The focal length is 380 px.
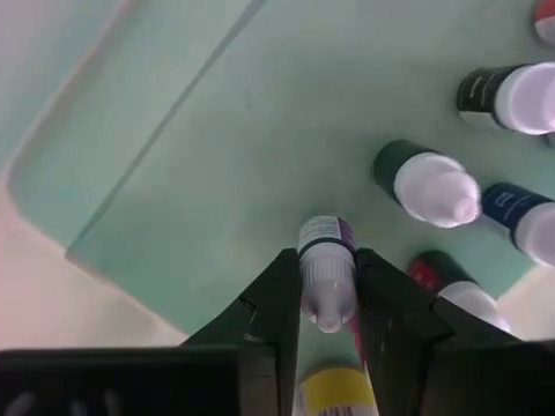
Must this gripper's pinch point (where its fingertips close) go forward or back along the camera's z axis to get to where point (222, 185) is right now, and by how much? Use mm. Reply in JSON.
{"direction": "forward", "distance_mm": 23}

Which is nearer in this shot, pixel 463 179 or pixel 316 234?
pixel 463 179

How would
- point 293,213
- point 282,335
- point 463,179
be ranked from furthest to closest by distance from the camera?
1. point 293,213
2. point 463,179
3. point 282,335

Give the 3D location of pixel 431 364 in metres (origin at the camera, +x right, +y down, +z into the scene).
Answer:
(0.025, 0.025, 0.059)

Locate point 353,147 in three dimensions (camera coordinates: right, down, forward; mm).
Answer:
(26, -21, 127)

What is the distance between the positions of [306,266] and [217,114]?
2.32 inches

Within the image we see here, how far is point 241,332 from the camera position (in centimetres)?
6.2

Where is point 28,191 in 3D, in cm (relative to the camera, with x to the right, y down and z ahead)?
(-8.6, -0.6, 13.4)

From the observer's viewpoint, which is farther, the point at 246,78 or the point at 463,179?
the point at 246,78

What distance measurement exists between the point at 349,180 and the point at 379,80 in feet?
0.11

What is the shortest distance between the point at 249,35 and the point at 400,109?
0.05m

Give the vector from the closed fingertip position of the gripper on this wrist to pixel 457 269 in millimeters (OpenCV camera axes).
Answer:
(44, 3, 15)

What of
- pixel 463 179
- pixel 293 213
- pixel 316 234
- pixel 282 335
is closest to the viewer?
pixel 282 335

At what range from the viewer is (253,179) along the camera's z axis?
0.13 m

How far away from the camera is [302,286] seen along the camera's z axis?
0.296 ft

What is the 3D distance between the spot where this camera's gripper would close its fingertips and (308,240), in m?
0.01

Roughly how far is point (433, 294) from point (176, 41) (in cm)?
10.4

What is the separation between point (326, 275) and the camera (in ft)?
0.31

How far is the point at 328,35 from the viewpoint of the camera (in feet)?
0.38

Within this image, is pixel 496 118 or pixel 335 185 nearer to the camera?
pixel 496 118

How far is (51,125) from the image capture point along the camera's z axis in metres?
0.13

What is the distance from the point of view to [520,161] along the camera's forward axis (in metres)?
0.13

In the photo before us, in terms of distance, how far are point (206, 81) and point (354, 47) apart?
49 millimetres

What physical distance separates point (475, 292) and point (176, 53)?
0.387ft

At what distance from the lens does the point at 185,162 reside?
0.425ft

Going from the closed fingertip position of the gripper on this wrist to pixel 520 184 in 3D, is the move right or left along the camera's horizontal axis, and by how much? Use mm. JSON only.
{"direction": "right", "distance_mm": 71}

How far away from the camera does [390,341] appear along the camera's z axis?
0.08 meters
